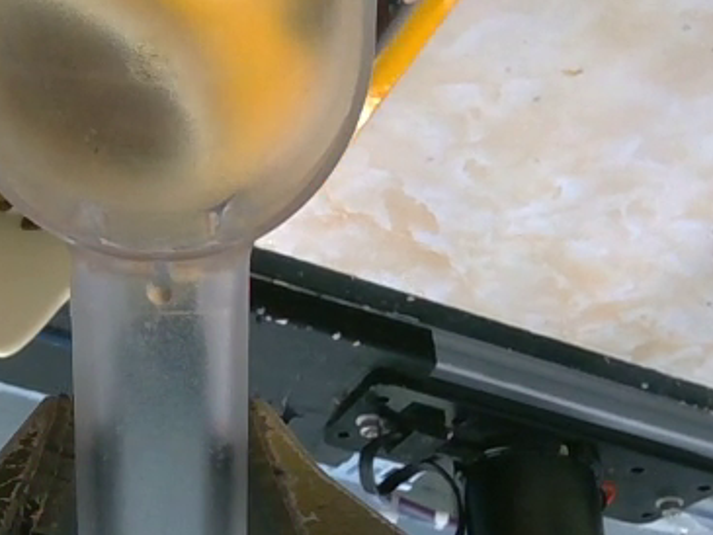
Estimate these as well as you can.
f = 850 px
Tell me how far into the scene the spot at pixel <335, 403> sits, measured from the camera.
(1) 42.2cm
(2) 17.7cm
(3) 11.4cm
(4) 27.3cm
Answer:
1
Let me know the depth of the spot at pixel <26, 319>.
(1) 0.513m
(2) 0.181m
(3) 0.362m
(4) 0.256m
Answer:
4
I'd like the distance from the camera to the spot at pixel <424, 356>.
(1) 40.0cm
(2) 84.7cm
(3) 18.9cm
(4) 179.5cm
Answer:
1
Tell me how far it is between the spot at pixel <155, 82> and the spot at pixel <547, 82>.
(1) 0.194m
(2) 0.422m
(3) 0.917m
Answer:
1
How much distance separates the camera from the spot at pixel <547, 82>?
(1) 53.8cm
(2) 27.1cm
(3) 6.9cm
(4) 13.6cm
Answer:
2
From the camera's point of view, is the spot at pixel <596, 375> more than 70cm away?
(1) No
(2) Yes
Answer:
1
